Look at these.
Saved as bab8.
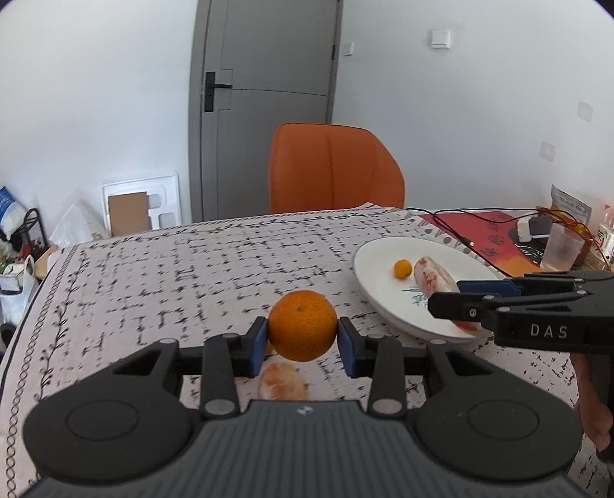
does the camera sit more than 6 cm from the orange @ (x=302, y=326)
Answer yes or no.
yes
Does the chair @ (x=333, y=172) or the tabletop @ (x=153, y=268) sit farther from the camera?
chair
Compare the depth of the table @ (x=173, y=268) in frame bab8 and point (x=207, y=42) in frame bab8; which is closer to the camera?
table @ (x=173, y=268) in frame bab8
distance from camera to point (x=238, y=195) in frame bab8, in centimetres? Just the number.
168.2
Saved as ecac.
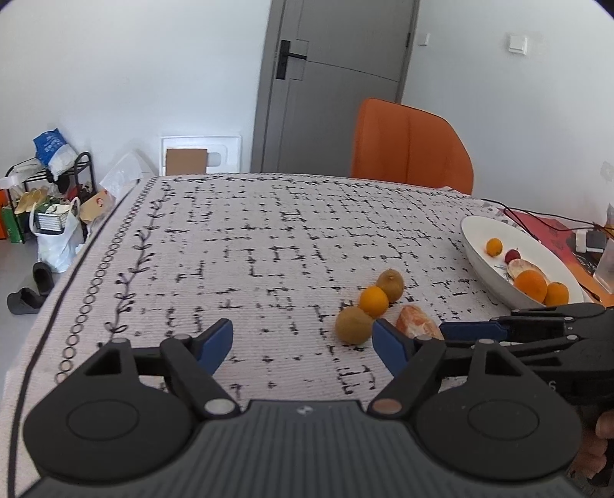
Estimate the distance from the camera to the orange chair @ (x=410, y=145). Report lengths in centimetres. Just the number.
79.1
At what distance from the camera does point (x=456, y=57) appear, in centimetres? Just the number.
104.0
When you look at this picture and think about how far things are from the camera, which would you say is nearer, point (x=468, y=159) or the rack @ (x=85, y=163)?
point (x=468, y=159)
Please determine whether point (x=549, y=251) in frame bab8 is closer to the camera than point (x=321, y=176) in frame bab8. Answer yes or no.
yes
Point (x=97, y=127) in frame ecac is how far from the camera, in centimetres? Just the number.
120.8
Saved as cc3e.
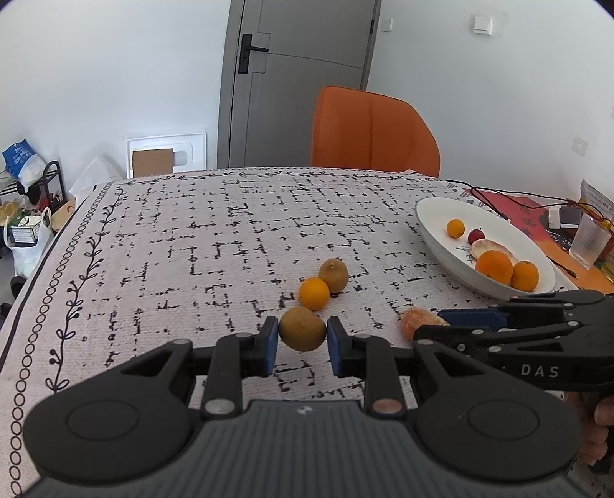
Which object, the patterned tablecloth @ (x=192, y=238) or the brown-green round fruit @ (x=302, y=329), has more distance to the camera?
patterned tablecloth
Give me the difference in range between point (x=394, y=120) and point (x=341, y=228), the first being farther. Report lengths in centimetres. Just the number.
48.0
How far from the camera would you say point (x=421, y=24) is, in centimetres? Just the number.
100.5
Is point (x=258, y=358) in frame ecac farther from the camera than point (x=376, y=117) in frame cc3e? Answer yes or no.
no
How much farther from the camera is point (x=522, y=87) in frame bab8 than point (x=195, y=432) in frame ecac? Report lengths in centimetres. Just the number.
55.5
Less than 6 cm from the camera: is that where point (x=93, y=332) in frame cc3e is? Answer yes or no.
no
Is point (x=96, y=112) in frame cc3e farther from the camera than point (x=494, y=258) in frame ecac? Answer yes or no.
yes
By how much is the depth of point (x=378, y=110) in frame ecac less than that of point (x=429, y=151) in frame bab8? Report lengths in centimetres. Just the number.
37.7
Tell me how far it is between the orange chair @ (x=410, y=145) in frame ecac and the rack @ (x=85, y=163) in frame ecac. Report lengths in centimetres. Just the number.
166.9
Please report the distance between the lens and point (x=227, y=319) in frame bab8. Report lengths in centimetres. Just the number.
27.1
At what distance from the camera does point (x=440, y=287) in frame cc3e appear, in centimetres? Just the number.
26.2
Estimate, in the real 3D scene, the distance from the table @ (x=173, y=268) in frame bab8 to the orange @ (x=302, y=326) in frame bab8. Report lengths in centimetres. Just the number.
26.9
